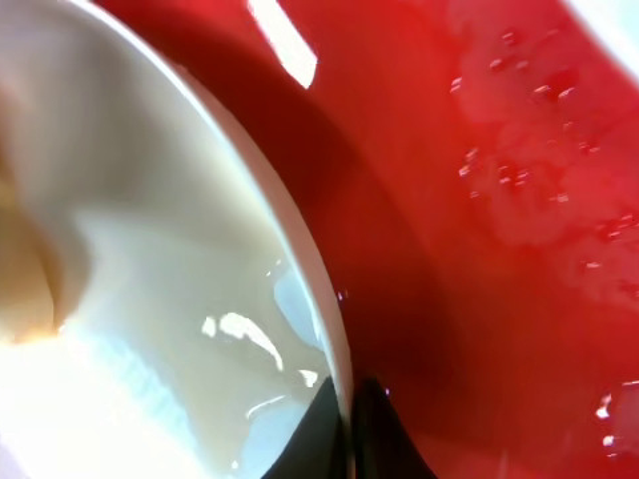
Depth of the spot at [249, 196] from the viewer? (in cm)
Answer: 9.3
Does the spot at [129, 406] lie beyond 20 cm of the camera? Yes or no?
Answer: No.
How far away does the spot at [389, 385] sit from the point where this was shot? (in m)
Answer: 0.096
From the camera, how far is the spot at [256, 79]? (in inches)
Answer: 3.7
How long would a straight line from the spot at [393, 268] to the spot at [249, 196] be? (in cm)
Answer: 3.4
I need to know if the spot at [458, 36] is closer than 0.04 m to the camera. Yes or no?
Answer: No.
